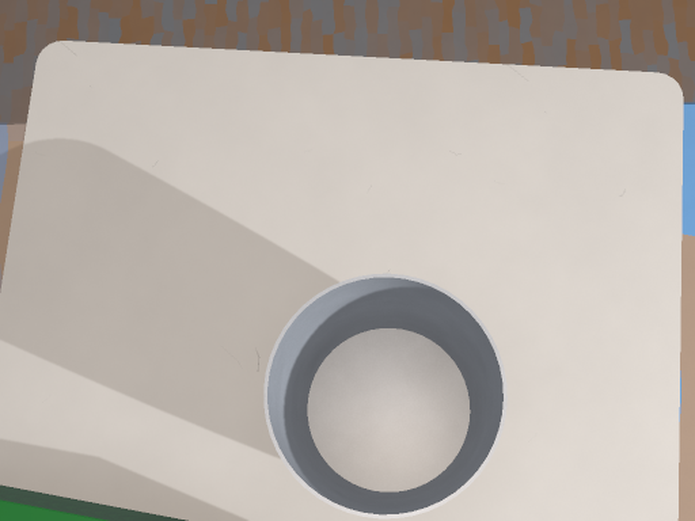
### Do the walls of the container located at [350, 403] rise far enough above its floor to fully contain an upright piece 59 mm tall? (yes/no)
Yes.

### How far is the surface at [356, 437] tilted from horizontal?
0°.

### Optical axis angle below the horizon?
78°.

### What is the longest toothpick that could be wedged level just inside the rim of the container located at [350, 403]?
93 mm.

